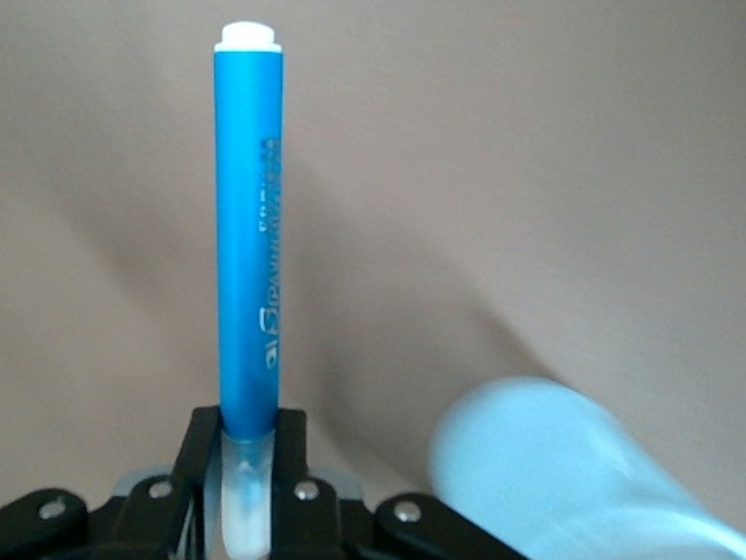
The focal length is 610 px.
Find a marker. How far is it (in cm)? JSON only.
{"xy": [248, 55], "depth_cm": 11.8}
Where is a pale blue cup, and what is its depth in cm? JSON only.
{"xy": [532, 460], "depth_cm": 19.7}
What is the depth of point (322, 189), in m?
0.245
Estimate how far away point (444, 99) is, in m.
0.239
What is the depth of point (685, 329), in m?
0.255
